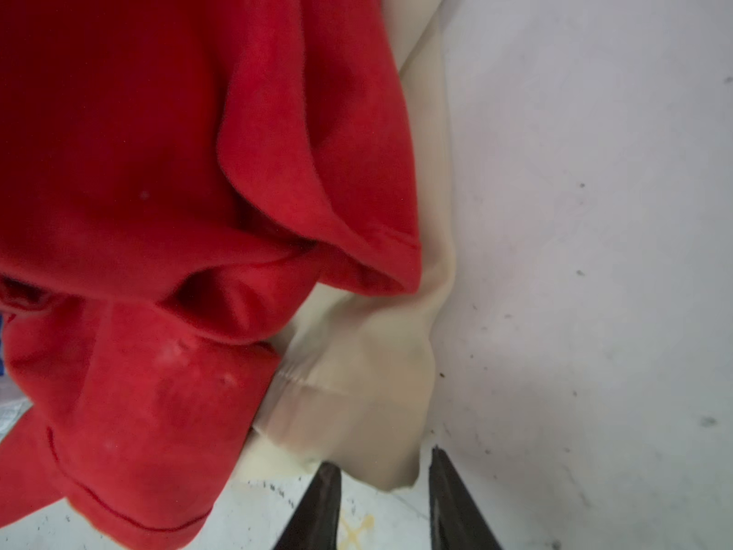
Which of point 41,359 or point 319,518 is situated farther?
point 41,359

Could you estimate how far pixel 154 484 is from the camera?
96 mm

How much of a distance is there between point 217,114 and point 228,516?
0.17 m

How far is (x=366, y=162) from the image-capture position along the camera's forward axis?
71 mm

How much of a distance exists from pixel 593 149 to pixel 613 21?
0.109 feet

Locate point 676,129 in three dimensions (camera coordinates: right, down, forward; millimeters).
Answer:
(80, -35, 76)

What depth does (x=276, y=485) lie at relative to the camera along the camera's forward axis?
5.31 inches

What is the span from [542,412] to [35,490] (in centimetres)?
17.4

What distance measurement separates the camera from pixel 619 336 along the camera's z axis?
0.258ft

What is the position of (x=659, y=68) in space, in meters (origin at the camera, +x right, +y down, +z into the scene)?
(0.077, -0.051, 0.079)

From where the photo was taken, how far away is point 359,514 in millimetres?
114

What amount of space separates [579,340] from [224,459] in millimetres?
121

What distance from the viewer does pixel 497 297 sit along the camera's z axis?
95mm

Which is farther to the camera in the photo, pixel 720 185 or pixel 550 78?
pixel 550 78

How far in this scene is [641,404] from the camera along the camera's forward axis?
75mm

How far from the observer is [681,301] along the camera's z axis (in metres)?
0.07

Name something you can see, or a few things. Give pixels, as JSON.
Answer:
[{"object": "cream cloth", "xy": [370, 381]}]
